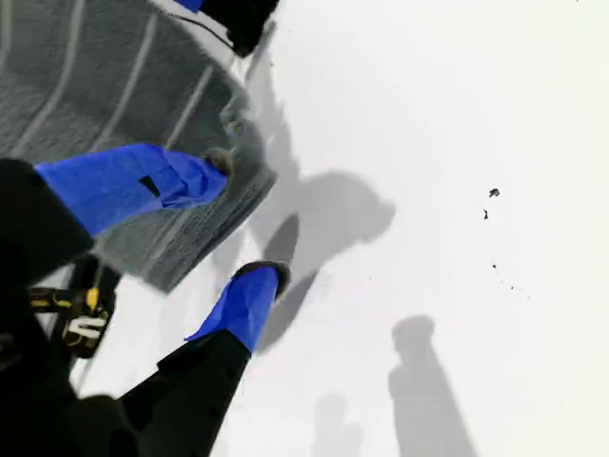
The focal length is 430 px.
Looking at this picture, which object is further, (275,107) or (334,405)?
(275,107)

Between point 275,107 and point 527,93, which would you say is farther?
point 275,107

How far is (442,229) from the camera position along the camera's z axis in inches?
6.81

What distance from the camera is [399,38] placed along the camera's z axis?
0.256m

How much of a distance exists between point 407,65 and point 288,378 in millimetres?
181

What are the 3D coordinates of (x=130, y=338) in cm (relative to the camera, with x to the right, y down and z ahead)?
(-25.6, 15.9, 62.4)

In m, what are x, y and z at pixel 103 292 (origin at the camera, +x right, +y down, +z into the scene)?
(-0.468, 0.146, 0.988)

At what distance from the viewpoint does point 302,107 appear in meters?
0.354

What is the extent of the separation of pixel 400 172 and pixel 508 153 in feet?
0.191

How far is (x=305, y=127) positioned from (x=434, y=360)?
222 mm

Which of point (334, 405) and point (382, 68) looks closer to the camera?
point (334, 405)

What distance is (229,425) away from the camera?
260mm

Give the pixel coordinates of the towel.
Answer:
(96, 86)

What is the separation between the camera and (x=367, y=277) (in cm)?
20.1

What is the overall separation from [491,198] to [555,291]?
0.044 meters

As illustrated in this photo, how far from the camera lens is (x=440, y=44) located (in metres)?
0.219

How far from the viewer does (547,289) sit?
0.129 m

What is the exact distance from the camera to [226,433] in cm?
26.0
